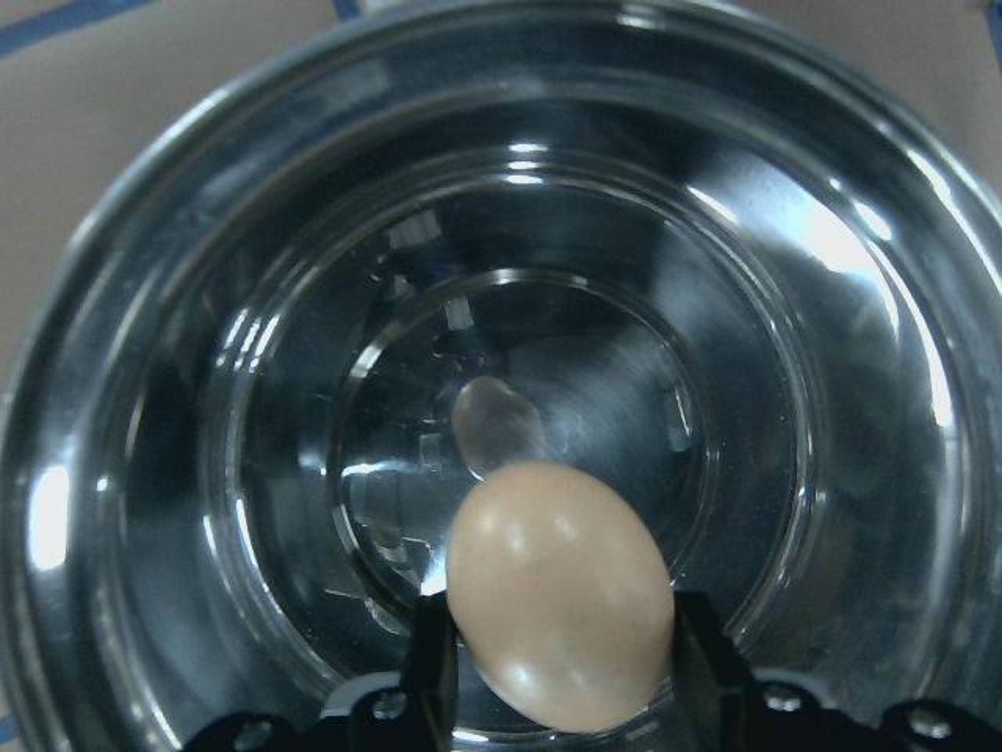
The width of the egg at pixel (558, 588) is 4.5 centimetres.
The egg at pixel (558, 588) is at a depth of 14.6 centimetres.
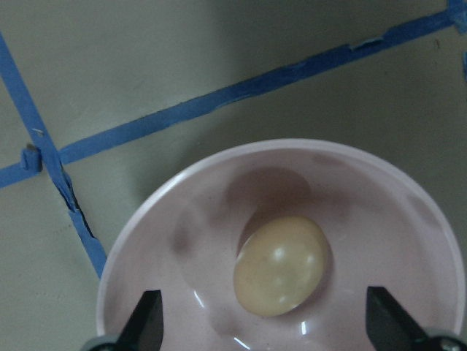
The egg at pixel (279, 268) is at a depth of 17.0 centimetres.
